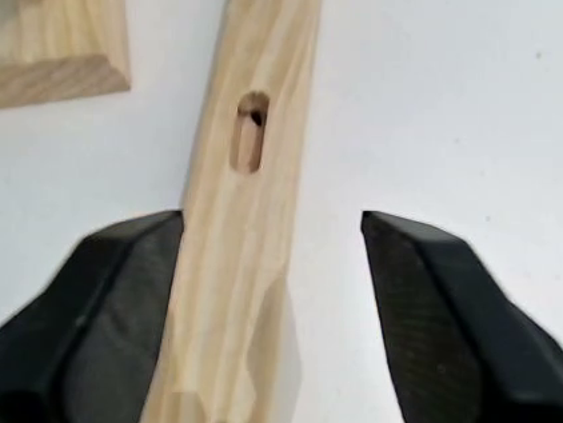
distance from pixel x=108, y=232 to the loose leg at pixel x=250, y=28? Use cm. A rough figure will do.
They're about 10 centimetres apart.
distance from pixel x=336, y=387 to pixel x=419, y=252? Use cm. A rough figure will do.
They're about 7 centimetres apart.
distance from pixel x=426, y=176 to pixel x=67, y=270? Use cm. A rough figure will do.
They're about 12 centimetres apart.
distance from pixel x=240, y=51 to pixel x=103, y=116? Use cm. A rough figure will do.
They're about 6 centimetres apart.
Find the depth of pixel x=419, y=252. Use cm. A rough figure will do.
Estimated at 7 centimetres.
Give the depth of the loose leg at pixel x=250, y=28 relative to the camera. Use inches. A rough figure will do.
6 inches or so.
